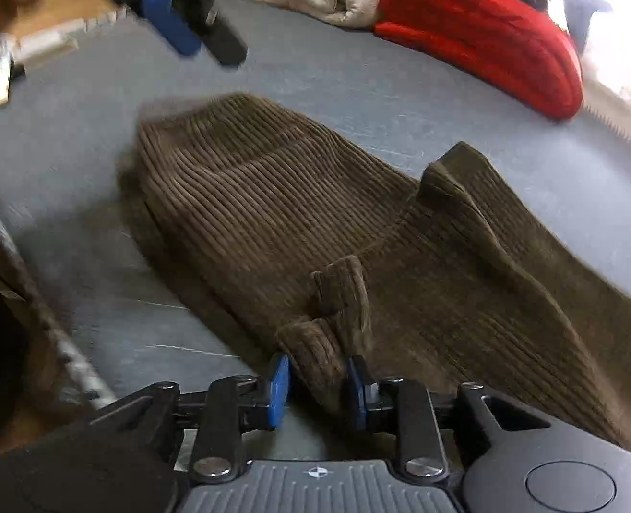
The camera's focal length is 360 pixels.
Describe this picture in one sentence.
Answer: A black gripper with blue-tipped fingers is at a bunched-up part of a brown ribbed garment lying on a grey surface, with a shiny red item behind it.
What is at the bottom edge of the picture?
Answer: A black robotic gripper
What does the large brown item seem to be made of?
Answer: Ribbed fabric, like corduroy
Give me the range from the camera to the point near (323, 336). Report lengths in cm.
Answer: 14.1cm
